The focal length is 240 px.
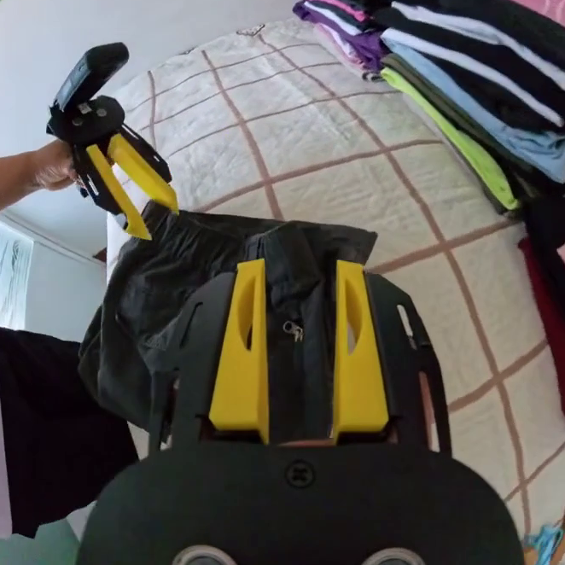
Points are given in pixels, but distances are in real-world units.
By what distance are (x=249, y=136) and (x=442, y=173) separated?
1.234ft

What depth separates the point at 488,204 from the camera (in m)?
0.305

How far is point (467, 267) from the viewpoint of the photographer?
282 millimetres

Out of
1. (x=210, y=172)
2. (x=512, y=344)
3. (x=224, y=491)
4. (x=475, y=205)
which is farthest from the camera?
(x=210, y=172)

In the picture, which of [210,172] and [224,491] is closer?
[224,491]

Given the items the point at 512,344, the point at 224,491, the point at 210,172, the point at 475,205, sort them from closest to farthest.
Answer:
the point at 224,491
the point at 512,344
the point at 475,205
the point at 210,172

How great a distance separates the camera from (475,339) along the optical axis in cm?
25.1

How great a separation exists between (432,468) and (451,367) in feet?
0.937

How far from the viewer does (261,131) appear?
43.6 centimetres

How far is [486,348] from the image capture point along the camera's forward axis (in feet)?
0.799

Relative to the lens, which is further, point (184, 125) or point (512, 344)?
point (184, 125)

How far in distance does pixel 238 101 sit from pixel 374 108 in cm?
32.1

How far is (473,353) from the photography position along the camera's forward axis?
9.67 inches

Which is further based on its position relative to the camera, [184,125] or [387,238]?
[184,125]

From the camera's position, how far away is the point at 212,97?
524mm

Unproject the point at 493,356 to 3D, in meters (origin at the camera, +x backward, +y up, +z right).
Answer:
(-0.237, -0.100, 0.292)

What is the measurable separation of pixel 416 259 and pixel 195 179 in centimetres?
41.2

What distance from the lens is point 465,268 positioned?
0.282 meters

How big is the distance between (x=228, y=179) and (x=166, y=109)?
1.425ft

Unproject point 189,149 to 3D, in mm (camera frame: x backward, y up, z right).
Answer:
(-461, 289, -207)

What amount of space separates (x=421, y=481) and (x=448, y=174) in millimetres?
463

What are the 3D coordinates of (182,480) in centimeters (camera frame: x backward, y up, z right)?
(-4.1, -4.5, -2.5)

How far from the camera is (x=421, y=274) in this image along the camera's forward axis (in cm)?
29.3
